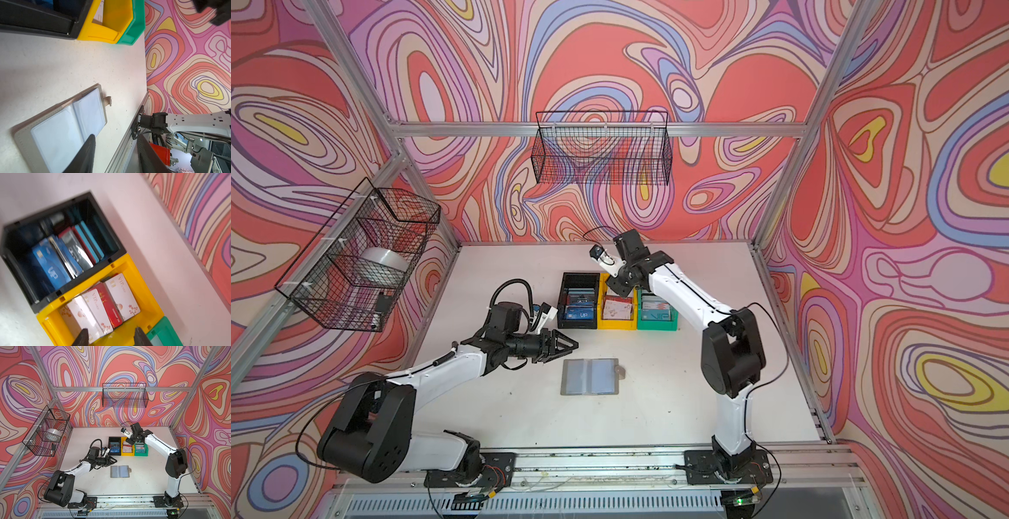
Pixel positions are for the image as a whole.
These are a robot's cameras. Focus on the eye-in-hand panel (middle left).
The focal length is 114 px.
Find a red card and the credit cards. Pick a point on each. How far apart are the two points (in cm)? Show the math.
Red card: at (110, 307), depth ≈ 23.0 cm
Credit cards: at (121, 296), depth ≈ 23.8 cm
Difference across the image ≈ 3.0 cm
Depth difference = 23.8 − 23.0 = 0.8 cm
Total distance = √(difference across the image² + depth difference²) = √(3.0² + 0.8²) = 3.1 cm
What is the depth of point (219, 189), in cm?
25.1
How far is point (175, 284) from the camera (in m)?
0.303
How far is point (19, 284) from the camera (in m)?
0.191
